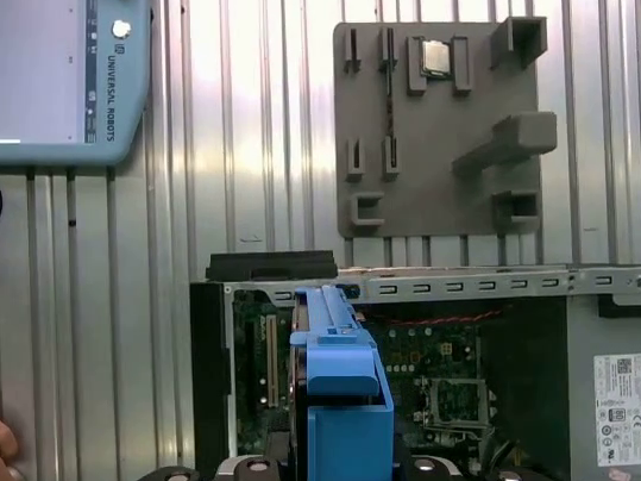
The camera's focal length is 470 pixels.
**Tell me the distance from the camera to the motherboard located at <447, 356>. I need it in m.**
0.467

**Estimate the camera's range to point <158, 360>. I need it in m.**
0.467

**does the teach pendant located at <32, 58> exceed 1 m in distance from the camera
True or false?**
false

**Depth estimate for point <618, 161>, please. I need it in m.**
0.510

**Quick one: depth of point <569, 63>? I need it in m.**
0.510

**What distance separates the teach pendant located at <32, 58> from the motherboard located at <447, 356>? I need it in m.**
0.492

